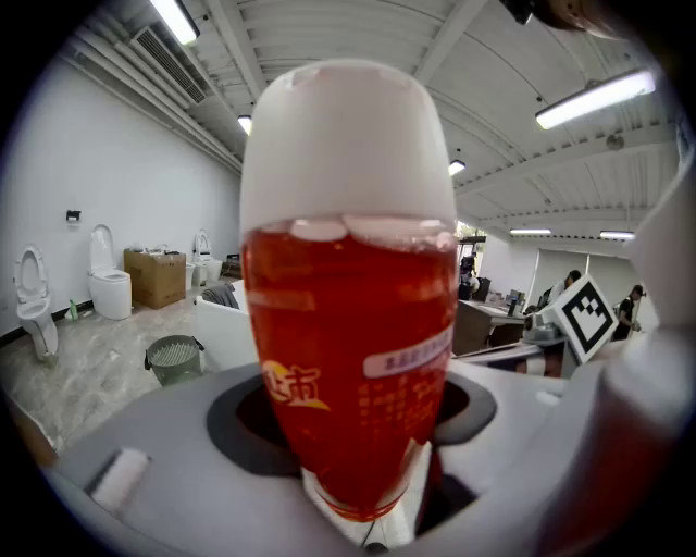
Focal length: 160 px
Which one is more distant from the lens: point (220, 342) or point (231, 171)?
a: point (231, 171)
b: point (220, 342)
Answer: a: point (231, 171)
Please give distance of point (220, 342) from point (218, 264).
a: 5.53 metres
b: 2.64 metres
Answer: b: 2.64 metres
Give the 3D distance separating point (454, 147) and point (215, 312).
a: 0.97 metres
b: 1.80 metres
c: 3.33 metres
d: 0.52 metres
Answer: c: 3.33 metres
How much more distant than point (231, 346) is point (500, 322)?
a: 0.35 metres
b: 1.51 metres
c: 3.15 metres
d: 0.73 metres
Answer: a: 0.35 metres
